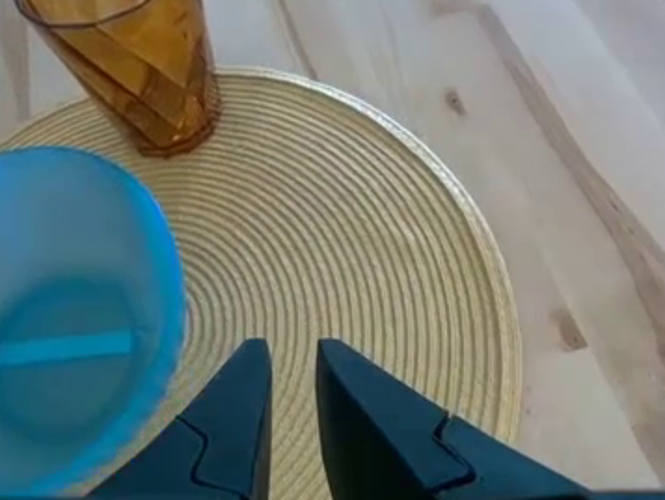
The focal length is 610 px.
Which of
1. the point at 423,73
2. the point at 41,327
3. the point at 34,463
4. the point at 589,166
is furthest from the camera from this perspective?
the point at 423,73

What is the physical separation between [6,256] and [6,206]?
0.096ft

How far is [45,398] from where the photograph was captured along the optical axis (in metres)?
0.290

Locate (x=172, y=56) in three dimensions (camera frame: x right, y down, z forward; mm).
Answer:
(-79, -95, 293)

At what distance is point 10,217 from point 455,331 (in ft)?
0.756

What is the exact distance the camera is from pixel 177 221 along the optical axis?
1.103 feet

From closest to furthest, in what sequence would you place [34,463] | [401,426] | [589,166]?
[401,426]
[34,463]
[589,166]

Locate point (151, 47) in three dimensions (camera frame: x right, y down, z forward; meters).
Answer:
(-0.085, -0.095, 0.279)

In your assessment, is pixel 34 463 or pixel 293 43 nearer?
pixel 34 463

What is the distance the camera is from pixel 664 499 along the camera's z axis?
3.9 centimetres

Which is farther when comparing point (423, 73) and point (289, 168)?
point (423, 73)

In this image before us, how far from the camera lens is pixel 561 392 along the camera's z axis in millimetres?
278

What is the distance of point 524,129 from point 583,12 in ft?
0.312

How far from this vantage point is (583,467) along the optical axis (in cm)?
26.3

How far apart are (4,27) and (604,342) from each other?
1.483ft

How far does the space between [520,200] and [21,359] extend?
0.894 ft

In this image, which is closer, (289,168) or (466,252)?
(466,252)

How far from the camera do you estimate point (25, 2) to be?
270 millimetres

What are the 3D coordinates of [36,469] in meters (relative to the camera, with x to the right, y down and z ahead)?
(-0.139, 0.103, 0.267)

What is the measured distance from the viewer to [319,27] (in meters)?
0.402

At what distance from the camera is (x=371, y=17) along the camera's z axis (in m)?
0.401

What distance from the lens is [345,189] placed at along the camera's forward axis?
337 millimetres

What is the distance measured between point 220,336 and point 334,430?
0.711 ft
